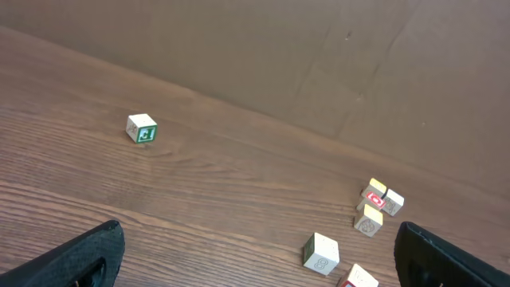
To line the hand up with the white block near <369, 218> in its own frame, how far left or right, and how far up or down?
right: 167 millimeters, down: 193 millimeters
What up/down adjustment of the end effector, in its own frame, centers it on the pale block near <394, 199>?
down: 216 millimeters
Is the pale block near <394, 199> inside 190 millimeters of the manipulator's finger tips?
nope
